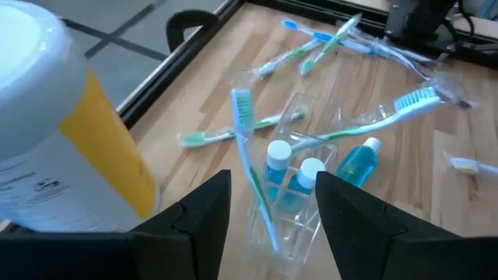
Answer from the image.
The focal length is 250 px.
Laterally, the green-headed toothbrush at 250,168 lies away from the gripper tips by 1.0 cm to the left.
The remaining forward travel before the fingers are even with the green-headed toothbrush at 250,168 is 10.4 cm.
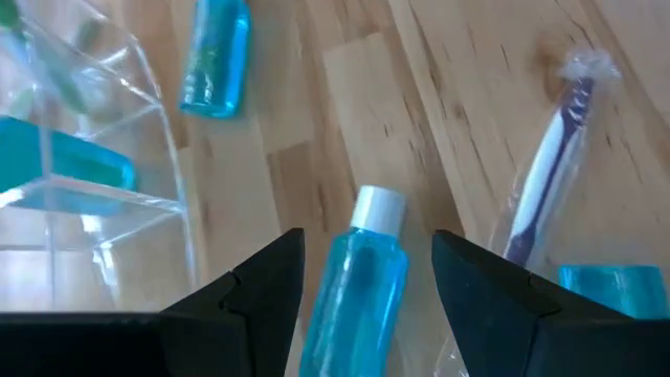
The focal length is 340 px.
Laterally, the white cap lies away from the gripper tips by 0.9 cm to the right.
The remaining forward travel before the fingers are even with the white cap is 4.4 cm.
